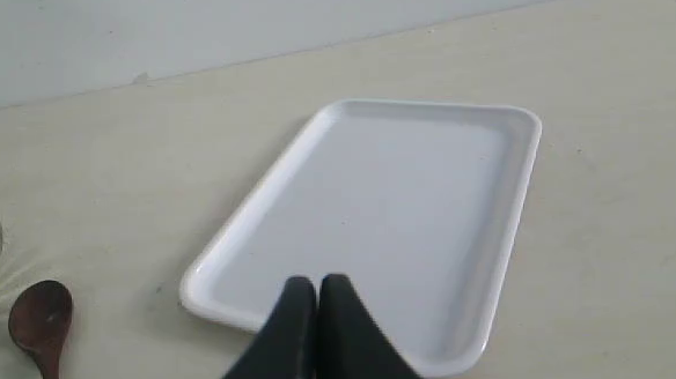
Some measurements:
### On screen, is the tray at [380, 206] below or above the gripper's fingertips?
above

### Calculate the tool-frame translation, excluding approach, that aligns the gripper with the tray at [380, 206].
0.047 m to the right; 0.103 m down

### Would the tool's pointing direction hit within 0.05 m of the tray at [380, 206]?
no

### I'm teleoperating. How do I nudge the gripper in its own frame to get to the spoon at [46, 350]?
0.168 m to the left; 0.163 m down; 0.197 m forward

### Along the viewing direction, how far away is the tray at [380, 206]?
0.418 m

